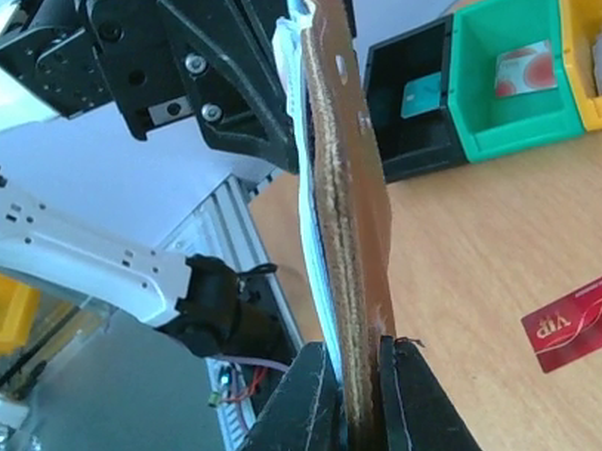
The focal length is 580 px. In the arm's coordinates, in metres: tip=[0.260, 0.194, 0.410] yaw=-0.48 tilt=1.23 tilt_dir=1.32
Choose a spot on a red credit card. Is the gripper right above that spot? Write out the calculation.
Red credit card: pixel (590, 317)
Going straight down, the gripper lands: below the image
Offset right in the image ≈ -0.032 m
Offset up in the image ≈ 0.182 m
Image right, in the arm's axes = (cos(yaw), sin(yaw)) = (cos(-0.48), sin(-0.48)) = (0.887, -0.462)
Image up, in the arm's axes = (-sin(yaw), cos(yaw)) = (0.462, 0.887)
Move = offset right * image right + offset up * image up = -0.032 * (0.887, -0.462) + 0.182 * (0.462, 0.887) = (0.056, 0.176) m
Target = tip + move = (0.260, 0.194) + (0.056, 0.176) = (0.316, 0.370) m
Distance to move = sqrt(0.056^2 + 0.176^2) = 0.185 m
Lined up (within 0.02 m)? 0.185 >= 0.02, so no
